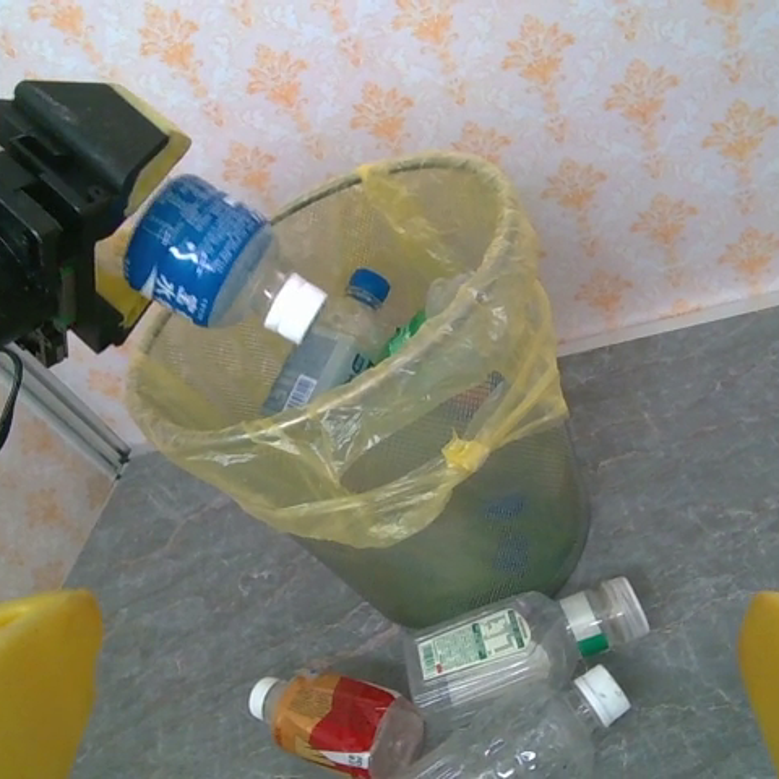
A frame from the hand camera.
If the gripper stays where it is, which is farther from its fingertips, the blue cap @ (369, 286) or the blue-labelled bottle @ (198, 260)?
The blue cap
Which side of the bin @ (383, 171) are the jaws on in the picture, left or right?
Right
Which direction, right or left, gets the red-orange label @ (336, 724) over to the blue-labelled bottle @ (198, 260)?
Left
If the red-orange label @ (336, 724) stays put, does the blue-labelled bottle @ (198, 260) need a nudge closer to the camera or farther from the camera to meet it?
Farther
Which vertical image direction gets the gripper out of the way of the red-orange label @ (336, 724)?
Up
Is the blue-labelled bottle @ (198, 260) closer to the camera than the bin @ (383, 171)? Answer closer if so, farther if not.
Closer
